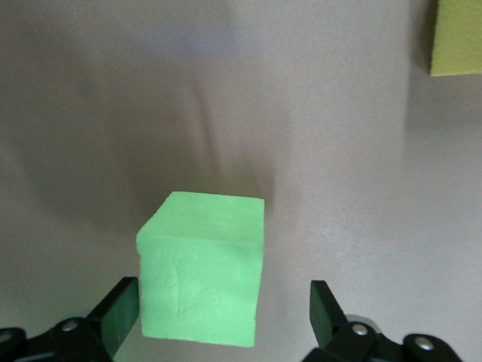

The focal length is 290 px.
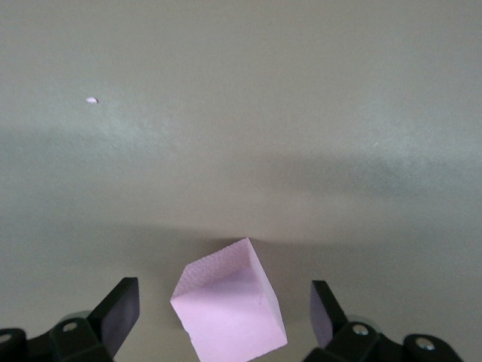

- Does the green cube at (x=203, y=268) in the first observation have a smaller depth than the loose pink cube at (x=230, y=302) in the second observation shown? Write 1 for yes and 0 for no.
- 1
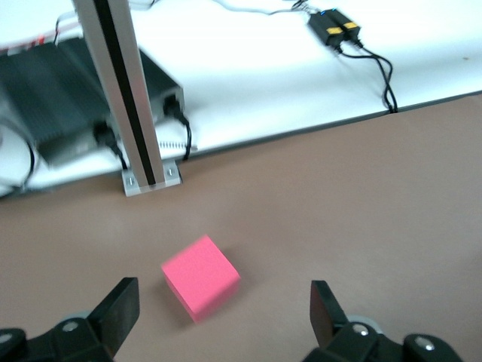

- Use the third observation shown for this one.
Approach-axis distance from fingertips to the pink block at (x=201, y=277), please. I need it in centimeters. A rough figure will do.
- Approximately 14 cm.
